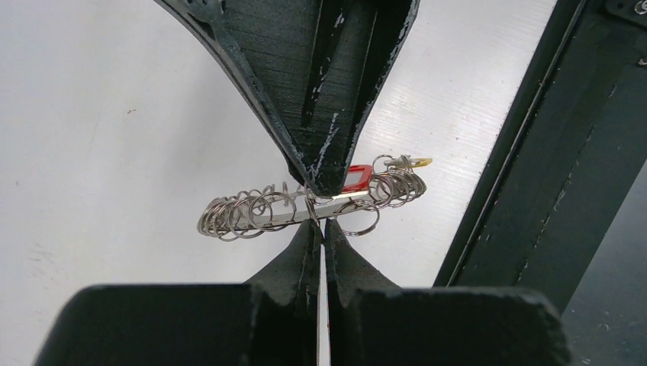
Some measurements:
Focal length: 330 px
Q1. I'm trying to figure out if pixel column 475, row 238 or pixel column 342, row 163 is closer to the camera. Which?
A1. pixel column 342, row 163

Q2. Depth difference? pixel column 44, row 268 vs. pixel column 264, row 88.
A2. Pixel column 44, row 268 is farther by 316mm.

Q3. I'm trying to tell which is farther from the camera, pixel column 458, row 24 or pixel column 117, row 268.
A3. It would be pixel column 117, row 268.

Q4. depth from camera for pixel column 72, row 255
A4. Roughly 420mm from the viewpoint.

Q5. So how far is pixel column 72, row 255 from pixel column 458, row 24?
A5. My estimate is 542mm.

